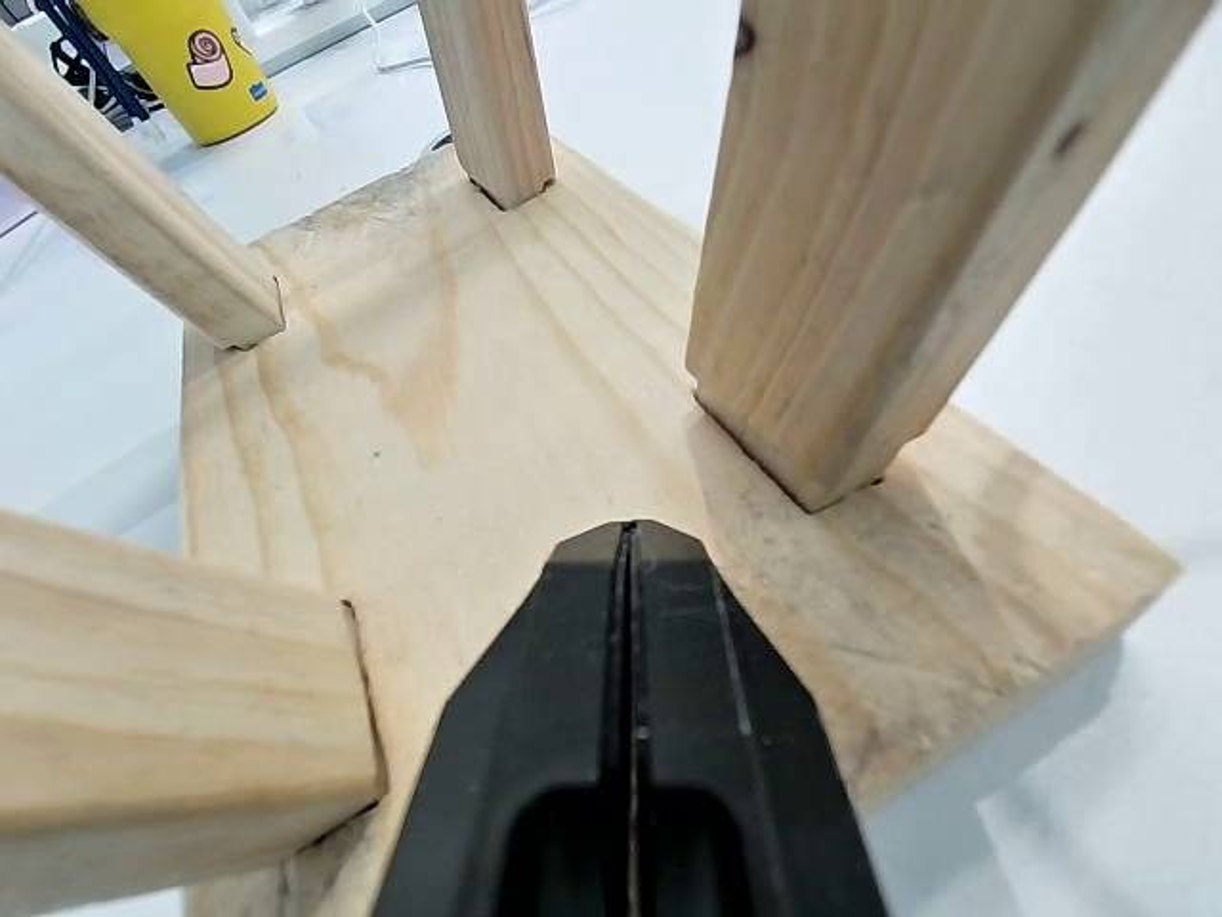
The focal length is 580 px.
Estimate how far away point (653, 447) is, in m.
0.122
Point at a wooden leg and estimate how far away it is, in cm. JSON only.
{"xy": [65, 157], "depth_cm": 14.2}
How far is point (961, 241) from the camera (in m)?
0.068
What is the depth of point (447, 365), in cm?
15.5
